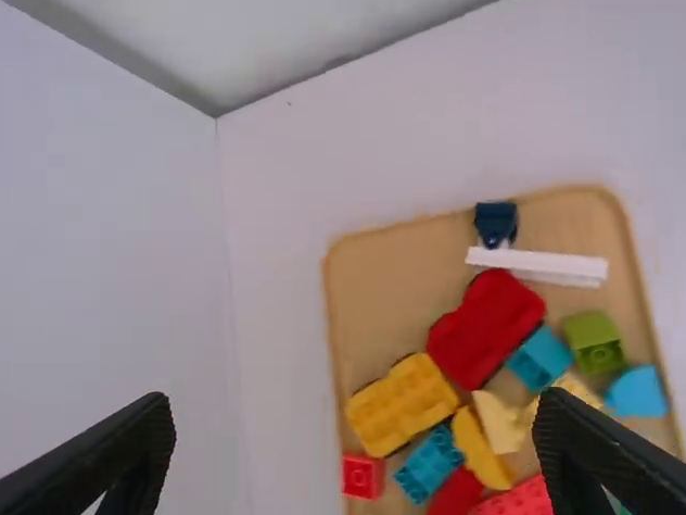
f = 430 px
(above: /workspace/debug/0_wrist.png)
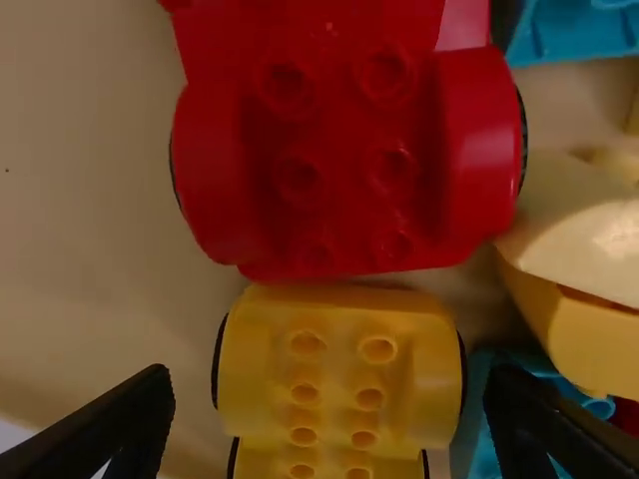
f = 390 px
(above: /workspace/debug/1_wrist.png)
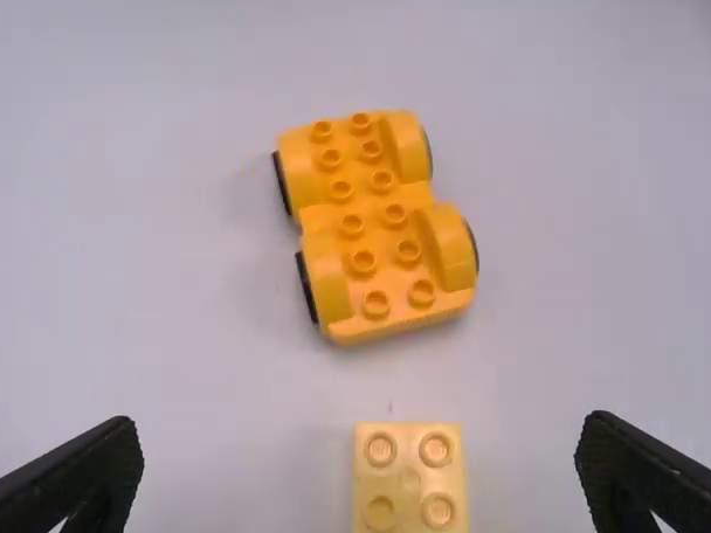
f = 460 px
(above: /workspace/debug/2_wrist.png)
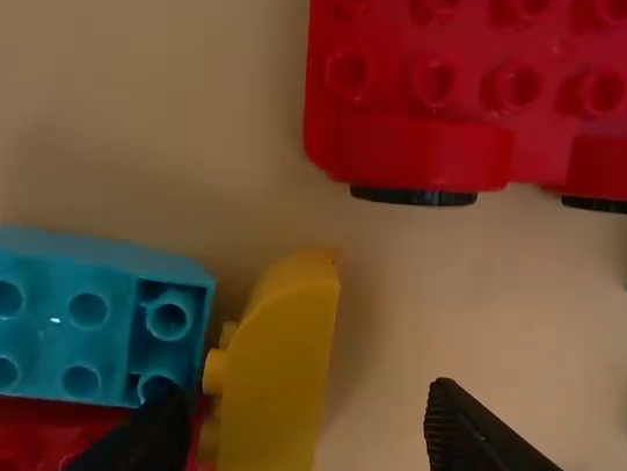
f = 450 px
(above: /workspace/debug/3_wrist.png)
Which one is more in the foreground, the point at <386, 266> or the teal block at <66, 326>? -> the teal block at <66, 326>
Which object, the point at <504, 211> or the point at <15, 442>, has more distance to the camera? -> the point at <504, 211>
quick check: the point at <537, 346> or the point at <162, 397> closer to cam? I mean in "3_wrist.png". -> the point at <162, 397>
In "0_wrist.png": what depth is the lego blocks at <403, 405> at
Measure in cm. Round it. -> roughly 36 cm
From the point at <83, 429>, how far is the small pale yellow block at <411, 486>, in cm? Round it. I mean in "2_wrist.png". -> roughly 11 cm
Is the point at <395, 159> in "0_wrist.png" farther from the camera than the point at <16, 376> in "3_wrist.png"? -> yes
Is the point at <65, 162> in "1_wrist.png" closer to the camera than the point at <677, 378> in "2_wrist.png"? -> yes
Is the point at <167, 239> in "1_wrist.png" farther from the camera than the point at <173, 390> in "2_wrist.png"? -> no
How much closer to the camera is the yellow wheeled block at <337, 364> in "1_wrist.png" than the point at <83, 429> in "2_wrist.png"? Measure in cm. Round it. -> 7 cm
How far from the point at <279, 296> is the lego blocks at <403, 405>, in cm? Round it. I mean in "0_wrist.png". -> roughly 18 cm
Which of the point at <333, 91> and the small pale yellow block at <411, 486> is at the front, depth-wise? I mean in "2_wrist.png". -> the small pale yellow block at <411, 486>
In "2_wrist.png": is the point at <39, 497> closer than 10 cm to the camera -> yes
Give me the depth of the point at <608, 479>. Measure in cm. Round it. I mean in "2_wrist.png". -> roughly 8 cm
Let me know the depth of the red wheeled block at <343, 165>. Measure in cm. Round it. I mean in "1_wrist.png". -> roughly 7 cm
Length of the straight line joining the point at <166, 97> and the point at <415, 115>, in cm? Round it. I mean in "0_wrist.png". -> roughly 28 cm
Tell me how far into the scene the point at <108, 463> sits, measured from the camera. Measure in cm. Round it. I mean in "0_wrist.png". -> roughly 7 cm
